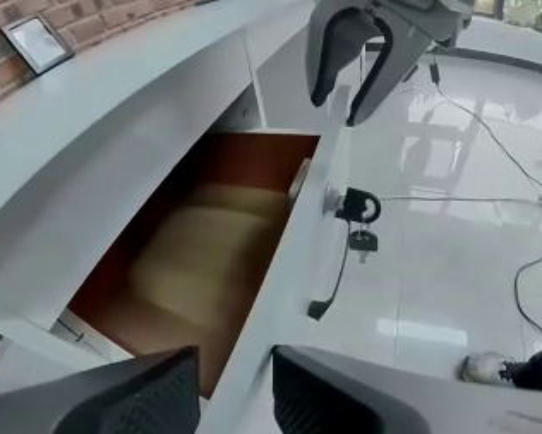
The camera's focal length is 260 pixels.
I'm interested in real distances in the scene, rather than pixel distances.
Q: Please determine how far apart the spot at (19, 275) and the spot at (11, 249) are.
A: 1.4 cm
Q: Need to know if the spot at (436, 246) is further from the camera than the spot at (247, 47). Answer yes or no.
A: yes
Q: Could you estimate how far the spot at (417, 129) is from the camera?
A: 128.0 cm
